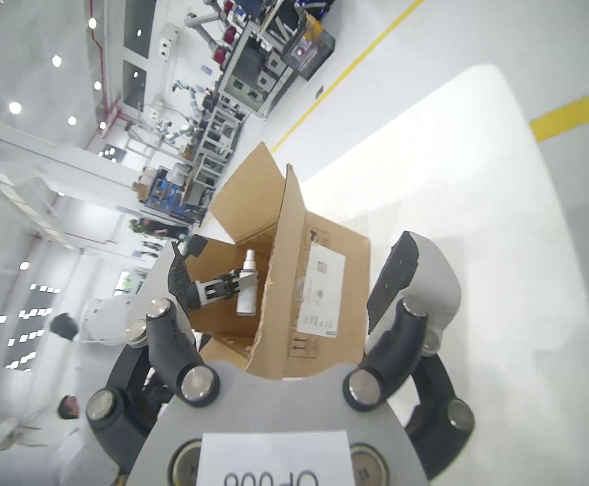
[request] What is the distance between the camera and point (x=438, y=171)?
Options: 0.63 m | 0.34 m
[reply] 0.34 m
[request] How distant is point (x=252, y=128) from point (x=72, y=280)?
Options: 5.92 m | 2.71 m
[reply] 5.92 m
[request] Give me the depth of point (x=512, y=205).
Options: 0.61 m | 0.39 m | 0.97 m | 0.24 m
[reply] 0.24 m
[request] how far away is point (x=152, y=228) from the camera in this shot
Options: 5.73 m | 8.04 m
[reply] 5.73 m
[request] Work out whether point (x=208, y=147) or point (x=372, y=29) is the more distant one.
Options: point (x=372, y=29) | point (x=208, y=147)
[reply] point (x=208, y=147)
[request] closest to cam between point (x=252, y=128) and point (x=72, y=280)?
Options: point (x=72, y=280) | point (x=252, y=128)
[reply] point (x=252, y=128)
